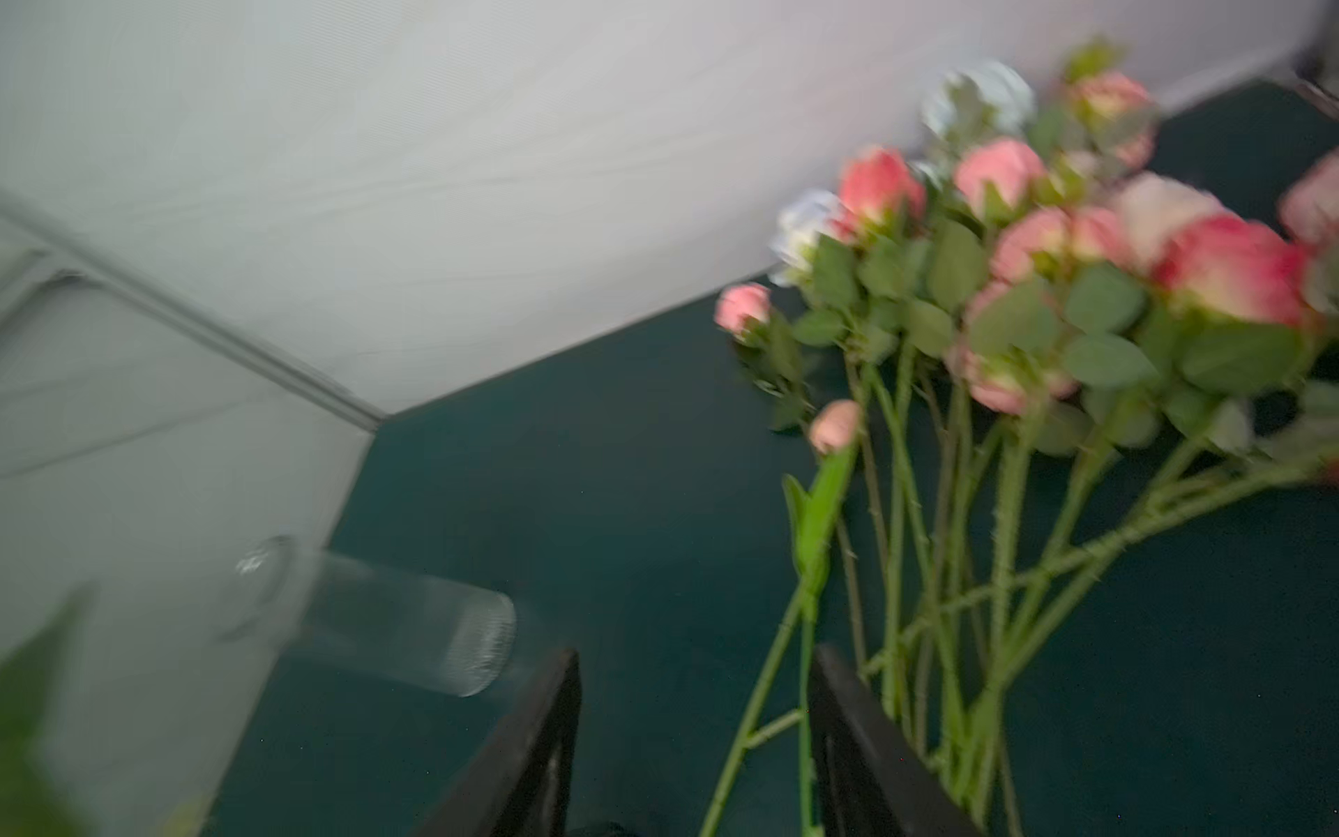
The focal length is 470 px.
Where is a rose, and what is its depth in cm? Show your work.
Position in the image: (1229, 271)
Endpoints: (1225, 316), (1243, 220)
Size in pixels = sqrt((1243 - 1225)^2 + (316 - 220)^2) = 98 px
Real size: about 5.5 cm
Distance = focal length * real size / size in pixels = 470 * 5.5 / 98 = 26.4 cm
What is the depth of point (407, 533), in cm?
60.1
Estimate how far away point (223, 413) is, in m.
0.638
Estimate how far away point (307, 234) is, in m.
0.527
